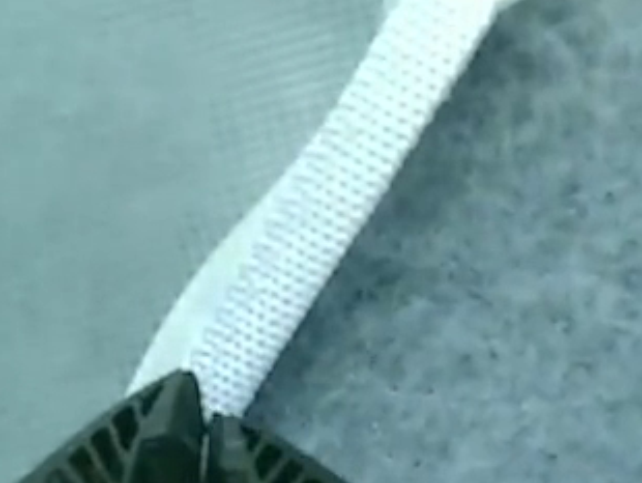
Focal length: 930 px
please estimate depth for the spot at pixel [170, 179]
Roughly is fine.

around 0.13 m

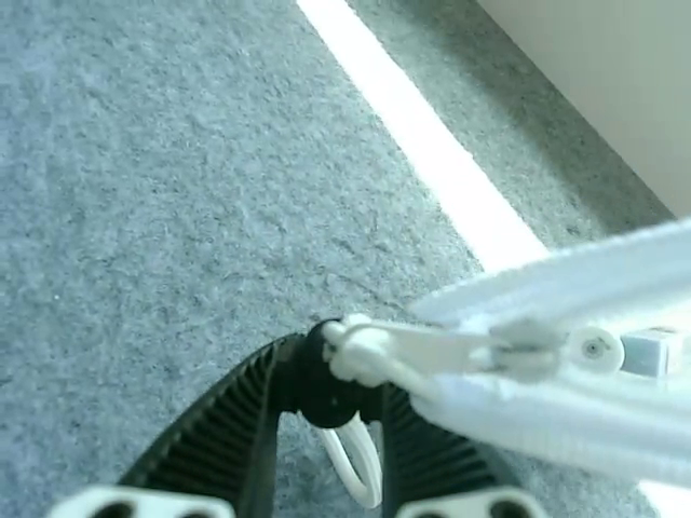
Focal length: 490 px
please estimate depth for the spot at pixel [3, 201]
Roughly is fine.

around 0.20 m

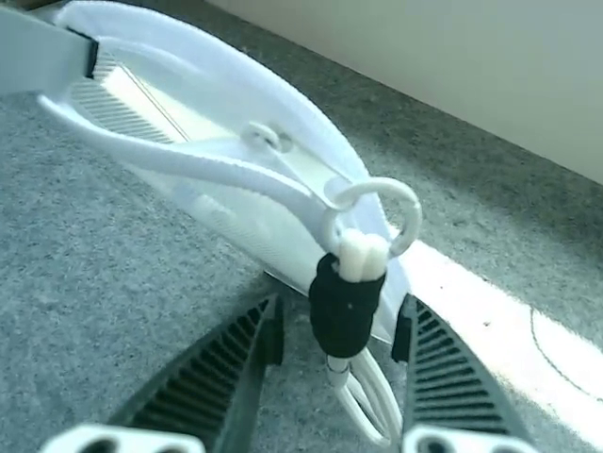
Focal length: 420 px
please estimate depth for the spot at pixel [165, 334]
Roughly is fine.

around 0.27 m

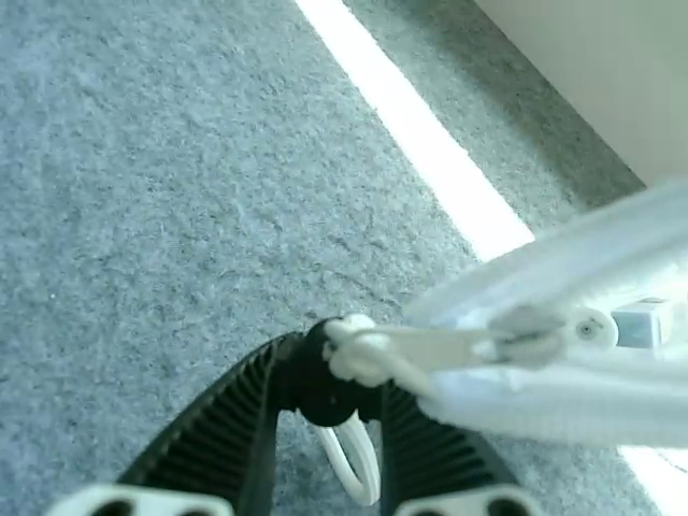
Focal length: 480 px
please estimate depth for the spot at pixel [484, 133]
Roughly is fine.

around 0.37 m

